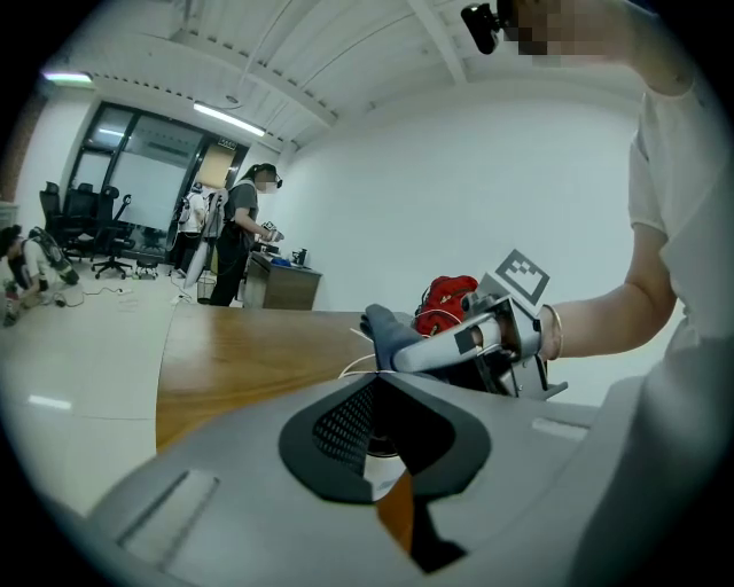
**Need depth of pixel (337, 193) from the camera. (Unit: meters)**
roughly 1.591 m

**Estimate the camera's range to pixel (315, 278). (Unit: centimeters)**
roughly 154.4 cm

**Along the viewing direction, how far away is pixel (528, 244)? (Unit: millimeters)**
roughly 662 mm

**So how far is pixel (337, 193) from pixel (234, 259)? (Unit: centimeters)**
roughly 113.8 cm

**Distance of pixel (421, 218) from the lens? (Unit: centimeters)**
roughly 103.8 cm

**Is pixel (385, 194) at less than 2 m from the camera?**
yes

